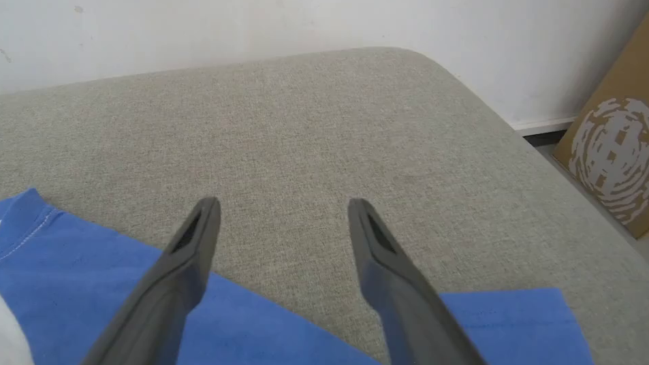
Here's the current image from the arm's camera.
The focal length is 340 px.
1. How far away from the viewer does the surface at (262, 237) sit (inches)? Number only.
8.2
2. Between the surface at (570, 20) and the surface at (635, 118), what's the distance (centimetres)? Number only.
21.6
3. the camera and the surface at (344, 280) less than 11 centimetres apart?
No.
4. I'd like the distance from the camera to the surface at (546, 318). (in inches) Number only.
7.7
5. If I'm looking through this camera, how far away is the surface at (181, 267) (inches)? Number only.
3.1
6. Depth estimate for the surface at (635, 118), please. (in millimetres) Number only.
648
